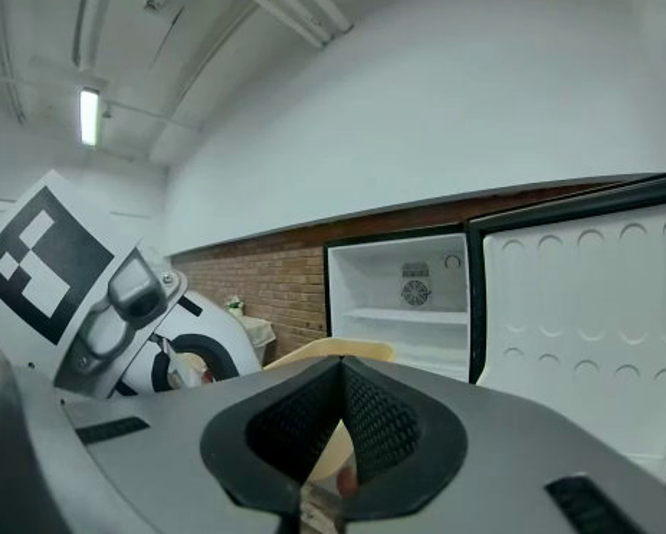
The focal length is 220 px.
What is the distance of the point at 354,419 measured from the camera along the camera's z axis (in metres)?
0.095

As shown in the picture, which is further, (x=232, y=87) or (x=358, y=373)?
(x=232, y=87)

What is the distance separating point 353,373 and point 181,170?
13.421ft

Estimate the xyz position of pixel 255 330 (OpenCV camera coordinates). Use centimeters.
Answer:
(-57.8, 47.5, 157.2)

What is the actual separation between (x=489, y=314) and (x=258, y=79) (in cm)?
259.9

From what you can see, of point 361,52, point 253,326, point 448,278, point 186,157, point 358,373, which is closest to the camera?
point 358,373

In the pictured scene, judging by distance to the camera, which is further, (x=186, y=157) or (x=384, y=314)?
(x=186, y=157)

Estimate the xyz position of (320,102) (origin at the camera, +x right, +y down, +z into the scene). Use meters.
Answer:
(-0.101, -1.074, 1.204)

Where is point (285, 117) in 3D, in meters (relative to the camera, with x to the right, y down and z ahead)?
(-0.375, -1.115, 1.406)

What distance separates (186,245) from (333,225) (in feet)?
7.871

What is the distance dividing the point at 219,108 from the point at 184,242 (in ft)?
5.995

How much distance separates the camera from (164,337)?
113mm

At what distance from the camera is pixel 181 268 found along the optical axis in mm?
3166

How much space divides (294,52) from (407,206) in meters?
1.782

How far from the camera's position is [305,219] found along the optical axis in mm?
1294

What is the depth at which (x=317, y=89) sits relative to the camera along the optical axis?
1.218m

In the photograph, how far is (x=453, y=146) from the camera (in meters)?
0.767

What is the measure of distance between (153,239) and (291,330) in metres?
3.755

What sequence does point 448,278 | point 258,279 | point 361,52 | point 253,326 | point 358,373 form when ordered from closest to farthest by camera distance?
point 358,373, point 448,278, point 361,52, point 253,326, point 258,279

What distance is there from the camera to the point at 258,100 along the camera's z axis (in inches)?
65.20

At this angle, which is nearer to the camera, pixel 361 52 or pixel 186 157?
pixel 361 52

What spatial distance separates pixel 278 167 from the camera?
1441mm

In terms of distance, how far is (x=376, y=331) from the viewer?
79.3 centimetres
